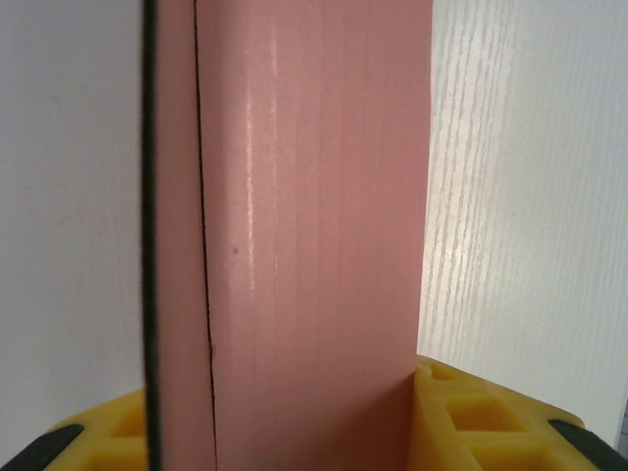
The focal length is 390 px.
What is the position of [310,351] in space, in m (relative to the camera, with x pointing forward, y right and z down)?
(0.062, 0.000, 0.019)

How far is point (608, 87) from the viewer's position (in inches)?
6.60

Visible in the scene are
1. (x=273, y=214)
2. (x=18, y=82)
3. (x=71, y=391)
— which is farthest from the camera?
(x=71, y=391)

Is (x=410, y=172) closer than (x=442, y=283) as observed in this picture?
Yes

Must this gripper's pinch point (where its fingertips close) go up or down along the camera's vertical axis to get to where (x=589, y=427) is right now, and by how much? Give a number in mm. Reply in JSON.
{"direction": "down", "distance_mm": 66}

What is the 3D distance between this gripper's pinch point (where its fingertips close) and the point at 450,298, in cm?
10.8

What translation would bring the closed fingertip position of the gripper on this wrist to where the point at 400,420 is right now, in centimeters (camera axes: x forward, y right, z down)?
(-1.7, 1.6, 0.2)

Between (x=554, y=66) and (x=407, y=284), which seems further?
(x=554, y=66)

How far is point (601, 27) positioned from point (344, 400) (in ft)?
0.630

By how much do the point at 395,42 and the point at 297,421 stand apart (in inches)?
2.53

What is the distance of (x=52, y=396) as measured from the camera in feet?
0.569

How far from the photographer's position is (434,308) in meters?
0.181

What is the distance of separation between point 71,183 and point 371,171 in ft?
0.476

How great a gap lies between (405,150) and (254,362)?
0.043 m

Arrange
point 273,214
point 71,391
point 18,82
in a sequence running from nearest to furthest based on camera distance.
point 273,214, point 18,82, point 71,391

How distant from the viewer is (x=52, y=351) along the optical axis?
170mm

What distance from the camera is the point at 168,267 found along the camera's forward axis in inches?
2.00

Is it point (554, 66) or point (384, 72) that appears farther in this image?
point (554, 66)

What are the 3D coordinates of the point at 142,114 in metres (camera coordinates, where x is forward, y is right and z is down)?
(0.155, -0.068, -0.049)

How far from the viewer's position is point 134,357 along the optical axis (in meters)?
0.173

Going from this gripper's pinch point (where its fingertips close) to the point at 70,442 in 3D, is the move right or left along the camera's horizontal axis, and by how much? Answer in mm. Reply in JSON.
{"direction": "left", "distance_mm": 39}

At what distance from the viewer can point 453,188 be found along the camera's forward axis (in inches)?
6.74

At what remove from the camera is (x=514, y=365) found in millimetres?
189

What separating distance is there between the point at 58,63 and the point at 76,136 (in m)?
0.028

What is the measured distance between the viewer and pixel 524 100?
166 millimetres

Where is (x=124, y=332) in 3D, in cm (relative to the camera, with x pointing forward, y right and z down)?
(17.1, -8.3, 4.3)

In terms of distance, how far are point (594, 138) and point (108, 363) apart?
0.241 metres
